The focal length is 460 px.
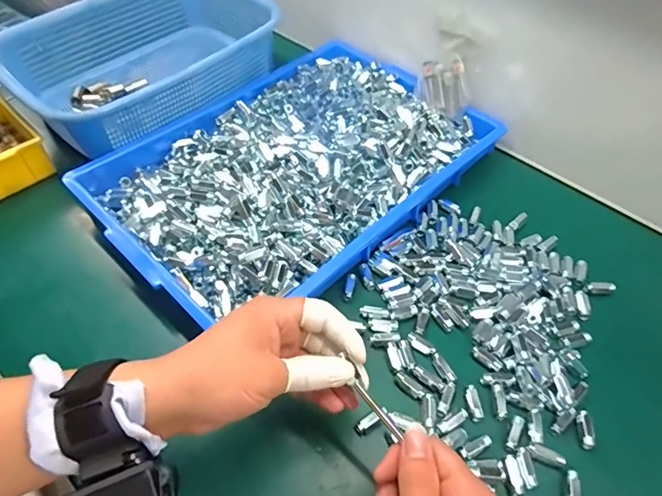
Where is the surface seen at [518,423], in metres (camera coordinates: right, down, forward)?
(0.151, 0.142, 0.370)

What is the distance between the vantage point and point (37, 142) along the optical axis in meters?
0.505

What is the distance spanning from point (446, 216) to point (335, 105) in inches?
7.76

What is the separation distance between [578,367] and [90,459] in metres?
0.384

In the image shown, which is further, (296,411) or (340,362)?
(296,411)

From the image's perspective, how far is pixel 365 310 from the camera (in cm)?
43.3

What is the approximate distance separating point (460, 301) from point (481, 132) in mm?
235

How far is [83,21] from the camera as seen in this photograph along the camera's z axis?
2.084ft

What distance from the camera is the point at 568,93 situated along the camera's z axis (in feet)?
1.698

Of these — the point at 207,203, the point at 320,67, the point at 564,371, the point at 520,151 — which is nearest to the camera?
the point at 564,371

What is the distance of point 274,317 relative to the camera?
30.9 centimetres

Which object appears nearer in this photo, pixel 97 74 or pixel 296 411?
pixel 296 411

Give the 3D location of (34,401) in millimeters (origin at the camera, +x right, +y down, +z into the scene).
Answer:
(-174, 90, 268)

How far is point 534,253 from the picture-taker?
0.479 m

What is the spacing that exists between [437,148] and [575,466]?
338 mm

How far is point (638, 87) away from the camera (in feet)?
1.568

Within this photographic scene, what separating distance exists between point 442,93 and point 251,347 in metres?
0.426

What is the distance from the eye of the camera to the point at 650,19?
446 millimetres

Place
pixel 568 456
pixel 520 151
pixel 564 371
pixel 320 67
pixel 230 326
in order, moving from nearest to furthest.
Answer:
pixel 230 326 < pixel 568 456 < pixel 564 371 < pixel 520 151 < pixel 320 67

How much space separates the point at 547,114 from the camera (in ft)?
1.761

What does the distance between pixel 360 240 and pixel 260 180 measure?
131 mm

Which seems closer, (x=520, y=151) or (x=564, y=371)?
(x=564, y=371)

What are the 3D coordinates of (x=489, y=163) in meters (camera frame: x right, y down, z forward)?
(0.204, -0.109, 0.588)
